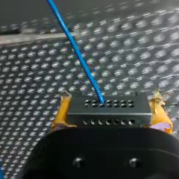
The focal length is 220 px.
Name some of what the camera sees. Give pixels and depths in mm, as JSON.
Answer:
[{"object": "connector", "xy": [107, 106], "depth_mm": 116}]

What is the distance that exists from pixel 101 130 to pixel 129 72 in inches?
9.21

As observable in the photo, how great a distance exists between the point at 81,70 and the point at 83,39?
4.6 cm

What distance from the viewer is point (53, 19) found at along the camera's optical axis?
1.101ft

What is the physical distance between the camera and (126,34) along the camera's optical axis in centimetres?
29.7

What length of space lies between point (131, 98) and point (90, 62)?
0.214m

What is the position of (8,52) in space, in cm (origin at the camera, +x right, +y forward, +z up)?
(-13.4, 38.7, 6.1)

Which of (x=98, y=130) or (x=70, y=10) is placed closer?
(x=98, y=130)

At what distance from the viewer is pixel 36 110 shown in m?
0.401

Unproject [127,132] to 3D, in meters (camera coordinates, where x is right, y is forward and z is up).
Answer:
(0.014, 0.083, -0.016)

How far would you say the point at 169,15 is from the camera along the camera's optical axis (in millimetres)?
269

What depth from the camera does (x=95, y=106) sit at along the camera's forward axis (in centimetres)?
11.6

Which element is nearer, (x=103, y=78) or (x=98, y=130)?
(x=98, y=130)

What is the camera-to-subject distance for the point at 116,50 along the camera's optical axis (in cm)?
30.9

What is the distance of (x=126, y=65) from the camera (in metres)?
0.309

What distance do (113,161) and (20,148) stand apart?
1.342 feet

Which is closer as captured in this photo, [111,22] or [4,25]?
[111,22]

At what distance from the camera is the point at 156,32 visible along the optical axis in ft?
0.920
